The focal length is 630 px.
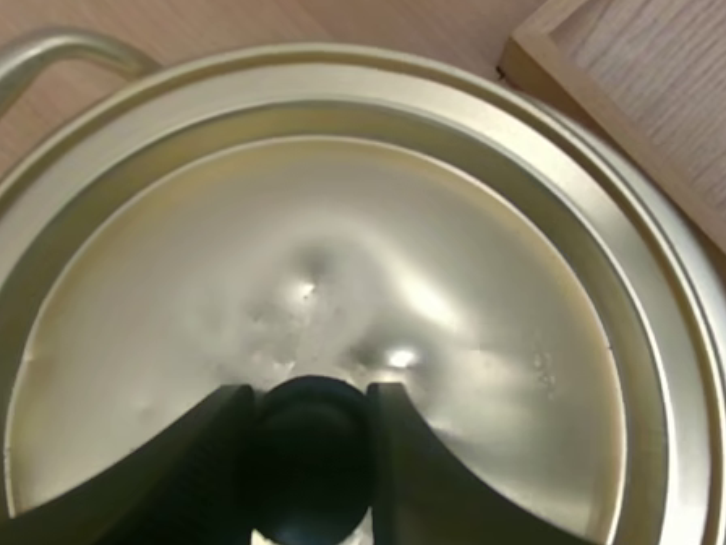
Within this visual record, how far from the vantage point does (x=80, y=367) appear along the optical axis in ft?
0.476

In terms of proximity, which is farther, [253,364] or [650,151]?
[650,151]

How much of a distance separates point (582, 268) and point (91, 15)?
7.38 inches

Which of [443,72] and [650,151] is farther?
[650,151]

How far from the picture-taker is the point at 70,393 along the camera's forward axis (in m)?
0.145

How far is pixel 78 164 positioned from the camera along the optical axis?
0.135 metres

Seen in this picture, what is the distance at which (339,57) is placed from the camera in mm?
136

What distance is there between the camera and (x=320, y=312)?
14.8 cm

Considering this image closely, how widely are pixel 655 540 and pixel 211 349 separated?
0.349 ft

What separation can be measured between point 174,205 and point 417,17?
11.8cm

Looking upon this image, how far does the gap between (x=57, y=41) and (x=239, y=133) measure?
3.9 centimetres

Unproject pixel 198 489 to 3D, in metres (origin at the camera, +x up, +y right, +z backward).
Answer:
(-0.033, -0.025, -0.096)

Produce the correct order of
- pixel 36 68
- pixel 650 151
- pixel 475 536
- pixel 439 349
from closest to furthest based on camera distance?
pixel 475 536
pixel 36 68
pixel 439 349
pixel 650 151

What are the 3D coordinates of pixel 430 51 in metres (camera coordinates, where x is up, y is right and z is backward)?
(0.075, 0.023, -0.213)

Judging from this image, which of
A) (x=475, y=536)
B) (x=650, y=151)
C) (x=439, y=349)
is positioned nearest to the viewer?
(x=475, y=536)

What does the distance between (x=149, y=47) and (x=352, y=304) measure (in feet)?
0.430

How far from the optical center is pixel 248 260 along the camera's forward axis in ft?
0.482

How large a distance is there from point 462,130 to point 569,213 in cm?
2.9

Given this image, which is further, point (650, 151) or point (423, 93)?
point (650, 151)

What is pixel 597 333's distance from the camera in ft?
0.452

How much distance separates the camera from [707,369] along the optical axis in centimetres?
13.1

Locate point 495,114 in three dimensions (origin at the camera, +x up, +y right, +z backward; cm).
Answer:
(3.4, 2.9, -13.6)

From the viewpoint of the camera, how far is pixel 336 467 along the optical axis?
0.117m
